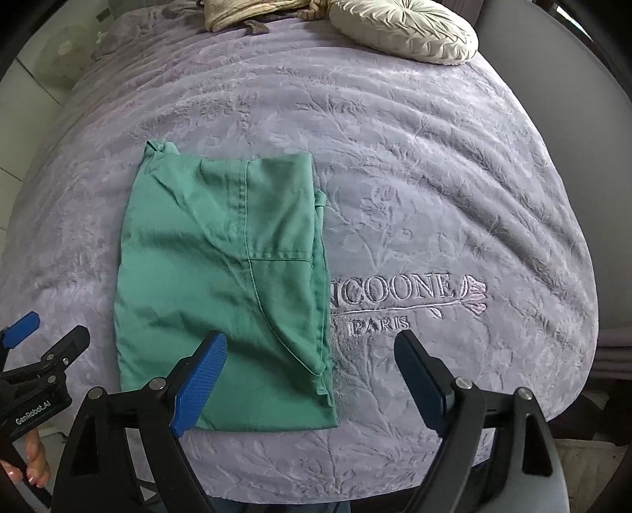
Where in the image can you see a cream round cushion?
(402, 31)

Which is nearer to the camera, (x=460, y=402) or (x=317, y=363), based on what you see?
(x=460, y=402)

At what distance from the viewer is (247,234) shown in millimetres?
229

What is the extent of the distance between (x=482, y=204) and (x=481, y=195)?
0.042 feet

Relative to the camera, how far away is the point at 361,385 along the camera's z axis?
8.52 inches

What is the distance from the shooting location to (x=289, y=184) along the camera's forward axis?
0.234 m

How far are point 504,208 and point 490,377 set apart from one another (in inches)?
8.64

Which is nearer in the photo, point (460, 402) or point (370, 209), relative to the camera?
point (460, 402)

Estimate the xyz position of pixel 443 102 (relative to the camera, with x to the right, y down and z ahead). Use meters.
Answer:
(0.218, -0.277, 0.284)

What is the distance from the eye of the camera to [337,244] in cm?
25.4

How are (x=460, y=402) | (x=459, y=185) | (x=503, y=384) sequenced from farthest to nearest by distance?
(x=459, y=185), (x=503, y=384), (x=460, y=402)

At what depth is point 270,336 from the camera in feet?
0.670

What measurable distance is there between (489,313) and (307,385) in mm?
217

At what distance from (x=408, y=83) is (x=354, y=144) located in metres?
0.190

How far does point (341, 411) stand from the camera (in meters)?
0.210

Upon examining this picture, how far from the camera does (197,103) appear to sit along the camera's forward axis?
304 millimetres

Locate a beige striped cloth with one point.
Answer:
(252, 12)

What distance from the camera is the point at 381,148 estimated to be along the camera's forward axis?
274 mm

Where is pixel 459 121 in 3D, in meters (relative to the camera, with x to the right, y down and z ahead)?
(0.232, -0.233, 0.275)
